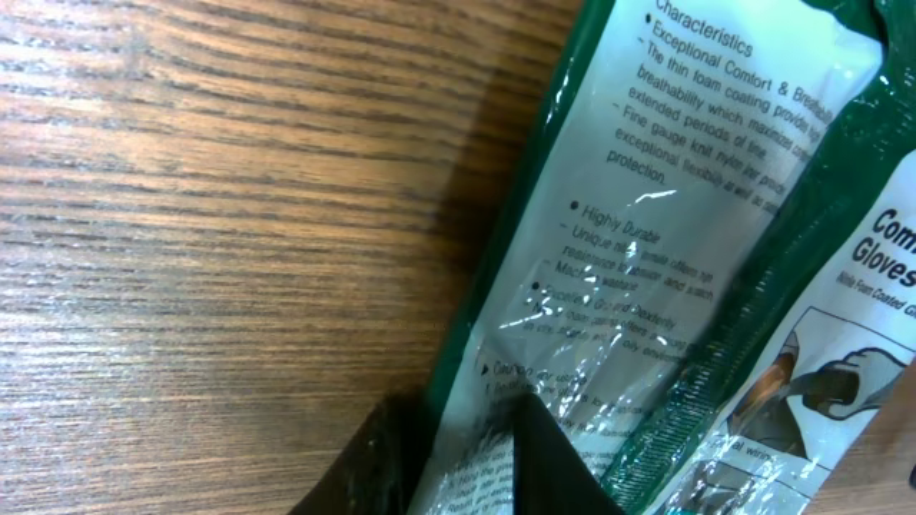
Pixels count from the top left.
The packet located at x=704, y=86 lies roughly 7.9 cm from the fingertips.
